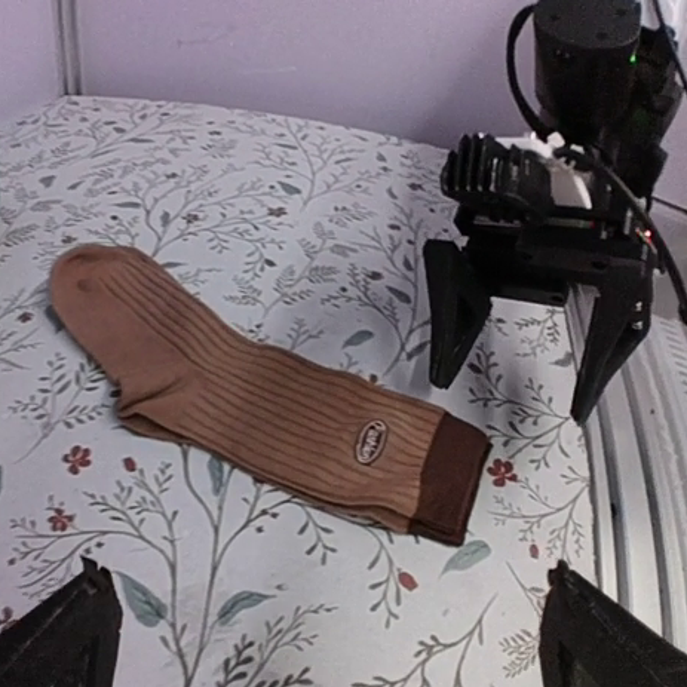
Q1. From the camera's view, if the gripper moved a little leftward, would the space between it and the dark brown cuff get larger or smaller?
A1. Larger

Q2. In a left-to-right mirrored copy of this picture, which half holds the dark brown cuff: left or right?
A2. Left

